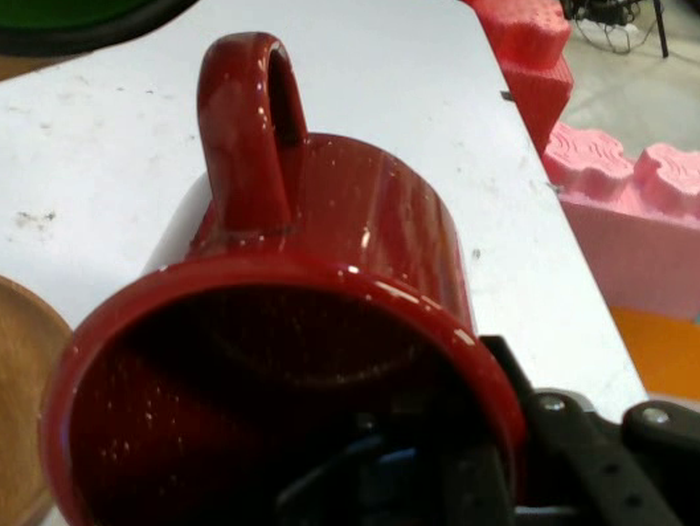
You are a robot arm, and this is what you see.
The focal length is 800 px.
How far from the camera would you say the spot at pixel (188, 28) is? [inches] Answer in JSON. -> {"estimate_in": 23.6}
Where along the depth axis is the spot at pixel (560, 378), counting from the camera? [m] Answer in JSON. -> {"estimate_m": 0.396}
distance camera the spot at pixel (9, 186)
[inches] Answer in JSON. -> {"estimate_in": 16.2}
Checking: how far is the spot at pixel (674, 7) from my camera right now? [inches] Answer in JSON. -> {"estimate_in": 119.2}
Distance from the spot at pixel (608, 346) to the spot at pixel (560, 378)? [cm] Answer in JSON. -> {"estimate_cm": 4.4}
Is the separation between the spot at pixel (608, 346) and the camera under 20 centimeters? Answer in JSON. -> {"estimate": false}
